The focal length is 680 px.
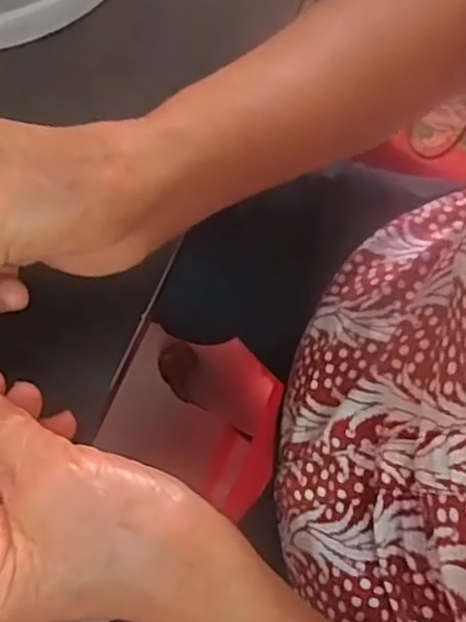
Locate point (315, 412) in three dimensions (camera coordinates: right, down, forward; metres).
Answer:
(0.044, 0.055, 0.378)

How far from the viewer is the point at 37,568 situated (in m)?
0.20

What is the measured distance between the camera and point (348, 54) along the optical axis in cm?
27.8

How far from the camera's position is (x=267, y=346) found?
55.9cm

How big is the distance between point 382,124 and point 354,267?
115 mm

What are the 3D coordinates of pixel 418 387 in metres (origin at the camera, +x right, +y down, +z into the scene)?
(0.083, 0.034, 0.317)

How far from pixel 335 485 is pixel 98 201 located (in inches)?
8.02

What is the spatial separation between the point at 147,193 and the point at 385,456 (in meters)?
0.17

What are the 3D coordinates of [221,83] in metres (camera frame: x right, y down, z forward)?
(-0.005, -0.087, 0.255)

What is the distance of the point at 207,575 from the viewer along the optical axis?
0.21m

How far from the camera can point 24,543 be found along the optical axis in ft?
0.65

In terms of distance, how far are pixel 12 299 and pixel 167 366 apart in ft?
2.29

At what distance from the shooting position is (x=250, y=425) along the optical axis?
31.58 inches

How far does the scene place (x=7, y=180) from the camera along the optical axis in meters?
0.22

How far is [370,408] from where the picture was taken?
34.3 centimetres

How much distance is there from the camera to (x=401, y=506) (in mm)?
314
